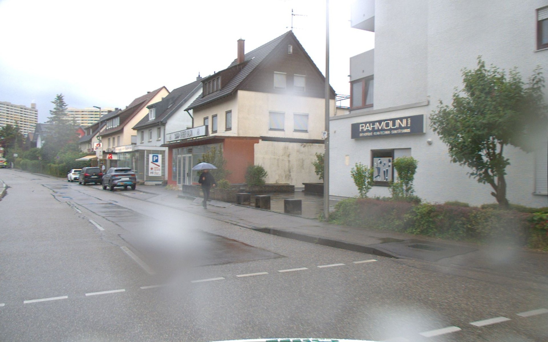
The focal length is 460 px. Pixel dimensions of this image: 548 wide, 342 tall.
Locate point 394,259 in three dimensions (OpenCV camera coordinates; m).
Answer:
(1.99, 1.50, 7.93)

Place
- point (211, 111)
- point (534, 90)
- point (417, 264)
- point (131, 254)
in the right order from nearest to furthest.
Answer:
point (417, 264)
point (131, 254)
point (534, 90)
point (211, 111)

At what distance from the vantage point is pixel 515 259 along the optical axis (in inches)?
300

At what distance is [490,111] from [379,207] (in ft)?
10.7

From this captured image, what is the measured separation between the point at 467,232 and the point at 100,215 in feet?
40.9

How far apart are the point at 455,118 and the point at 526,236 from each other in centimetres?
420

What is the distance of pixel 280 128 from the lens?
31.6 meters

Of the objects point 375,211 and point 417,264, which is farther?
point 375,211

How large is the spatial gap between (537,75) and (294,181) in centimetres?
1925

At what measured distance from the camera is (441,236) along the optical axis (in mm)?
9817

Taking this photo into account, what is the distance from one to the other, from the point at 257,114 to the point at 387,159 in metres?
14.6

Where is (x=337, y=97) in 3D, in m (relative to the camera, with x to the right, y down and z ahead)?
(4.31, -4.98, 33.88)

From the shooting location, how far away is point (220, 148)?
23.8 meters

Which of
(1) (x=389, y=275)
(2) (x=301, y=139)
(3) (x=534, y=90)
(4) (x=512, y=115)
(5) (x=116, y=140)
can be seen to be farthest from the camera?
(5) (x=116, y=140)

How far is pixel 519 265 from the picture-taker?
7.22m

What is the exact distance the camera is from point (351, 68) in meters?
24.3

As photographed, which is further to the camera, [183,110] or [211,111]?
[183,110]

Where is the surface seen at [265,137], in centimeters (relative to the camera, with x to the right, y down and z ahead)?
(-77, -176, 2784)

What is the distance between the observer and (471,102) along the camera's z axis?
10.7 m

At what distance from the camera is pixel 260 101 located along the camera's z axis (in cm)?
3102

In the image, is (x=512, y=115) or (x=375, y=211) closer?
(x=512, y=115)

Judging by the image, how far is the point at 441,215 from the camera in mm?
9837

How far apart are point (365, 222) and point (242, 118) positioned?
19.7 m
